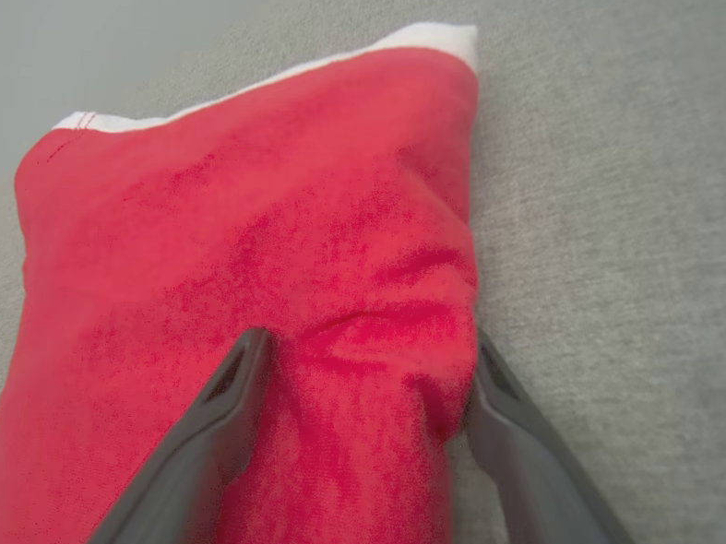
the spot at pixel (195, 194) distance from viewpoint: 11.7 centimetres.
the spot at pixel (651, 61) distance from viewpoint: 11.2 centimetres.
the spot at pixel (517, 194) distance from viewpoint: 11.2 centimetres.
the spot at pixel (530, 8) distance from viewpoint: 14.6 centimetres.
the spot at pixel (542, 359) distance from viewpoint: 9.1 centimetres.
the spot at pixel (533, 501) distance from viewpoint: 6.3 centimetres.
